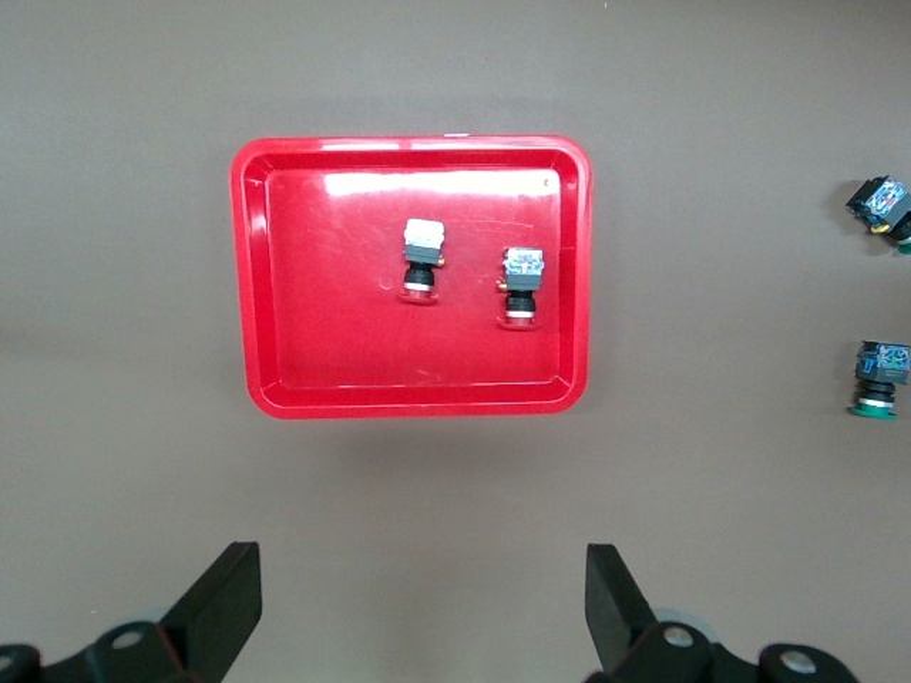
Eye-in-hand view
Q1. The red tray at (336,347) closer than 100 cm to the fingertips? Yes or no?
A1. yes

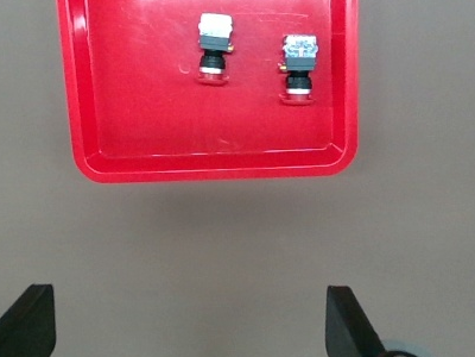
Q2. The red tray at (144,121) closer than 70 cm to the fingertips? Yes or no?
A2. yes

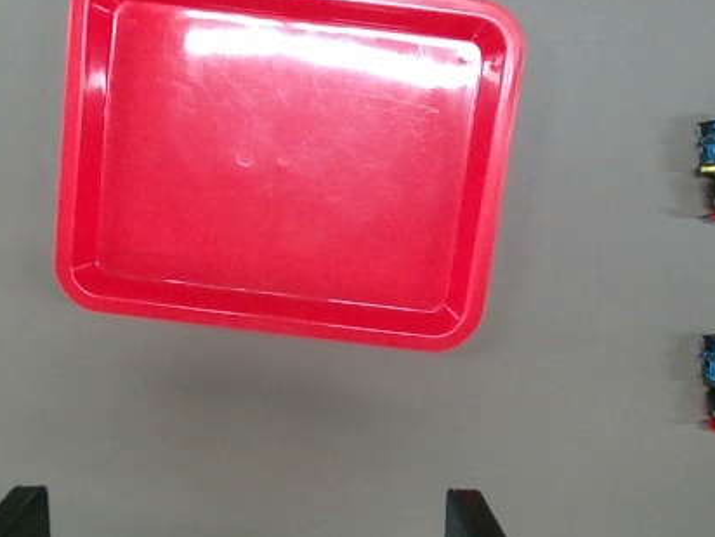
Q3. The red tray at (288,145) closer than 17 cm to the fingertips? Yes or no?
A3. no

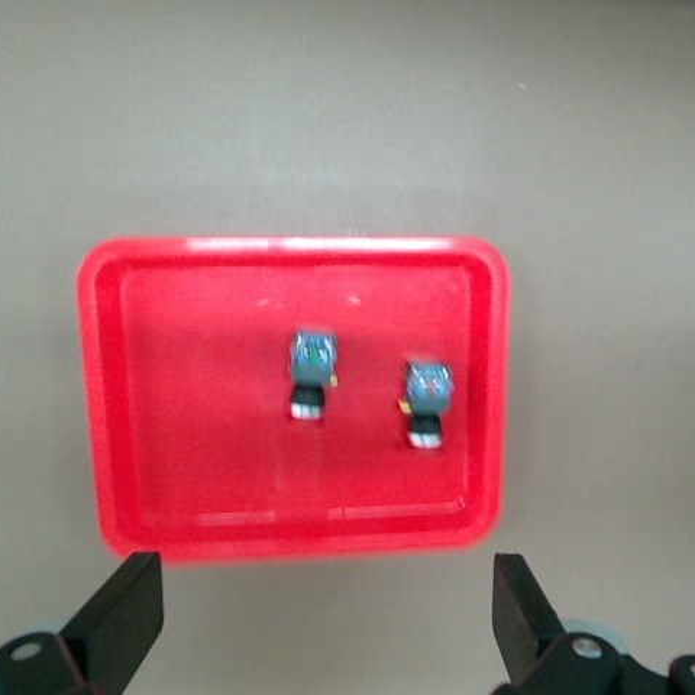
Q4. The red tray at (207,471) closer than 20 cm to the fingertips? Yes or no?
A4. no

